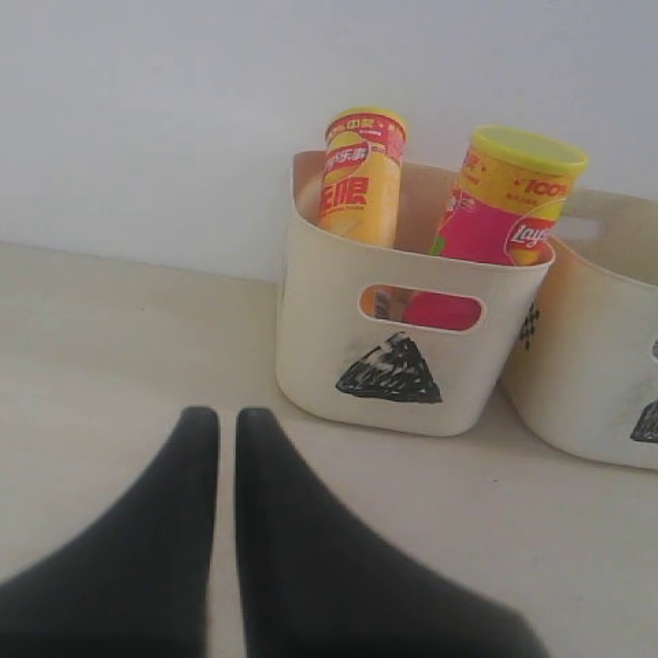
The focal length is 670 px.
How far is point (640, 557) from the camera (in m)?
0.399
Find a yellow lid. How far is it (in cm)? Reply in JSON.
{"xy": [533, 151], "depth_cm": 41.0}
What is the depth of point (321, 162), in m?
0.607
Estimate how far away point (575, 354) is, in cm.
46.3
